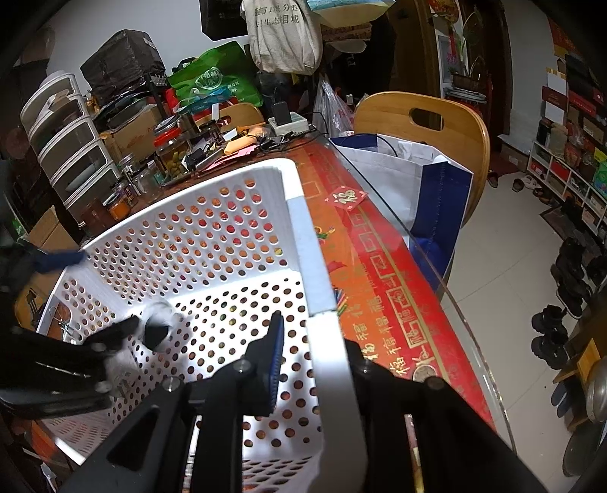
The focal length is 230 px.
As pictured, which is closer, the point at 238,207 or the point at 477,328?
the point at 238,207

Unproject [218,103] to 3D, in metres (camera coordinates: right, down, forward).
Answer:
(-0.374, -0.714, 0.835)

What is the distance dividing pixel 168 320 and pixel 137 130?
1.01 meters

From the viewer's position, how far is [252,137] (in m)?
0.55

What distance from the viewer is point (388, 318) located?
0.648 feet

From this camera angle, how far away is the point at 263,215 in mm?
203

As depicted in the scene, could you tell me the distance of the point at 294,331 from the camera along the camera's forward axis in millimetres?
200

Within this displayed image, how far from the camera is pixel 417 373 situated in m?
0.16

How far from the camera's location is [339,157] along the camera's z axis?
435 millimetres

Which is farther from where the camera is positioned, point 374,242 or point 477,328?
point 477,328

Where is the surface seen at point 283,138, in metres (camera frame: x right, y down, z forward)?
(-0.043, -0.306, 0.528)

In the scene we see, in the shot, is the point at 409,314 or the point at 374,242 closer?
the point at 409,314

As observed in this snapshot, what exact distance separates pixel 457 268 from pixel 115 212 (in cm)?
147.3

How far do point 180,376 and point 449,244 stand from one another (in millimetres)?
542

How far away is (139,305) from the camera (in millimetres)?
261

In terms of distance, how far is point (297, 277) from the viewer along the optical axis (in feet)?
0.78

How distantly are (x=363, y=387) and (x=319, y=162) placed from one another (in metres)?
0.44
